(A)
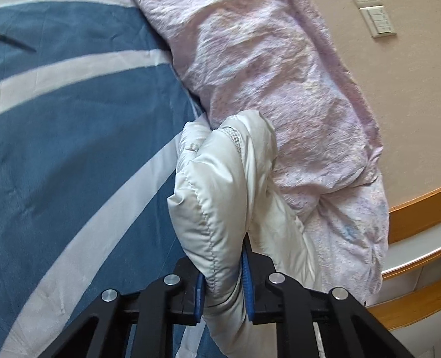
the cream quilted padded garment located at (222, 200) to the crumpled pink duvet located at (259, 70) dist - 10.5 inches
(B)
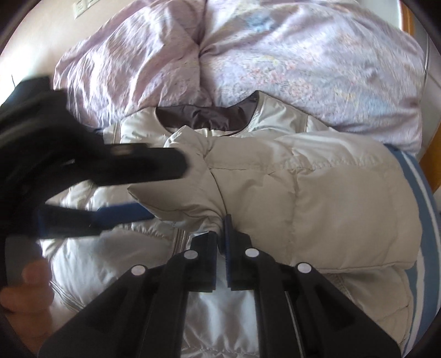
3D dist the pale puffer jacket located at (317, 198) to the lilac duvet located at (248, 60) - 9.7 inches
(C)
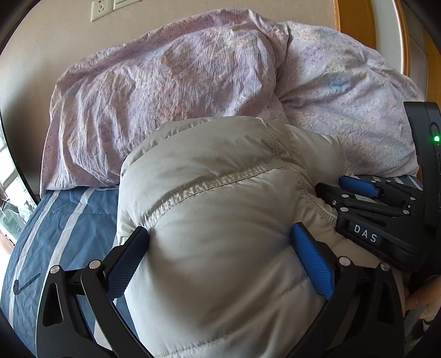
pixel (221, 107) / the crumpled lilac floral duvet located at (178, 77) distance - 3.3 inches
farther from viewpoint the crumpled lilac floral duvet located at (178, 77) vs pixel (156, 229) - the crumpled lilac floral duvet located at (178, 77)
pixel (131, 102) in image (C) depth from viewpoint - 9.2 inches
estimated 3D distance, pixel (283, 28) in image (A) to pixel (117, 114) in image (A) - 11.6 inches
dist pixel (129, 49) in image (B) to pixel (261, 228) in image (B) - 15.5 inches
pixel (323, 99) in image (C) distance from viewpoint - 10.4 inches
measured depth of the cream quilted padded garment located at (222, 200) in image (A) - 3.5 inches
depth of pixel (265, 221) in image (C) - 4.2 inches
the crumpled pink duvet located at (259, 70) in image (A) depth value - 11.0 inches
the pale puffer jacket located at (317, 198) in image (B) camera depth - 4.9 inches
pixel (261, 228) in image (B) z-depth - 4.5 inches
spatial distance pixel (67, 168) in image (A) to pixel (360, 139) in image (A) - 18.5 inches
